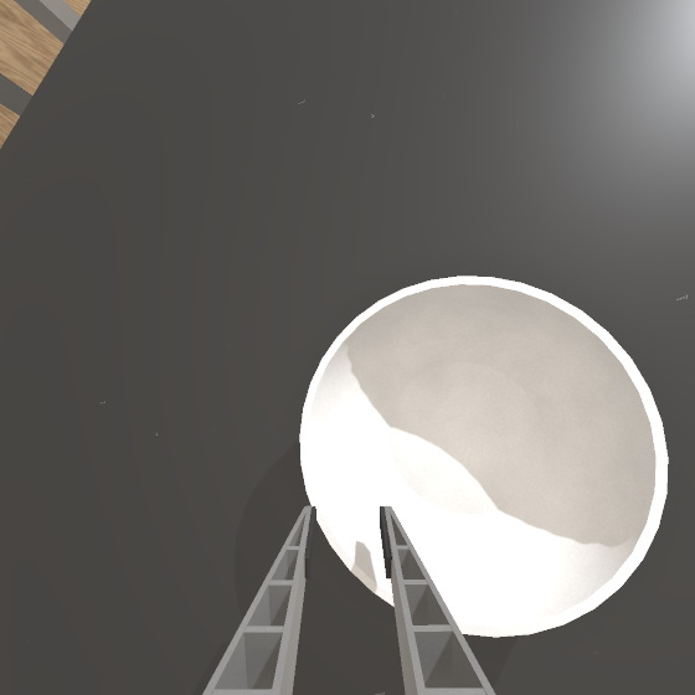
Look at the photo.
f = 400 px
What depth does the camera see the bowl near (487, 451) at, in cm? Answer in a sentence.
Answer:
From the viewpoint of this photo, the bowl near (487, 451) is 16.5 centimeters away.
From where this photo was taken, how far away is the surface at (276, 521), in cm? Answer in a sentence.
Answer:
In camera coordinates, the surface at (276, 521) has a depth of 19.1 centimeters.
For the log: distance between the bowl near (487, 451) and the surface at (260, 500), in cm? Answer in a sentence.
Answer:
As the crow flies, the bowl near (487, 451) to the surface at (260, 500) is 10.9 centimeters.
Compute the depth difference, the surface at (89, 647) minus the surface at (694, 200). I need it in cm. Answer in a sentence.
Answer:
Relative to the surface at (694, 200), the surface at (89, 647) is further back by 5.4 centimeters.
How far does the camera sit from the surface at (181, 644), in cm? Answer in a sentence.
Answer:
Along the camera's viewing axis, the surface at (181, 644) is 19.7 centimeters out.
